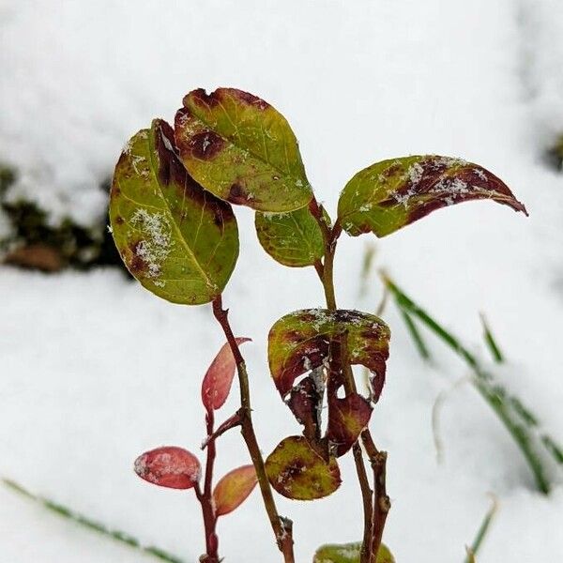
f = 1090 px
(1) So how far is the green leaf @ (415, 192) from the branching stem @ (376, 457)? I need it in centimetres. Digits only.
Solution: 3.7
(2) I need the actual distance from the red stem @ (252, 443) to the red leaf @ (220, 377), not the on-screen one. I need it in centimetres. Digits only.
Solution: 2.1
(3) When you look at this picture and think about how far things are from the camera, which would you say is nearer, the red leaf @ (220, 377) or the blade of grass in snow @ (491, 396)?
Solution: red leaf
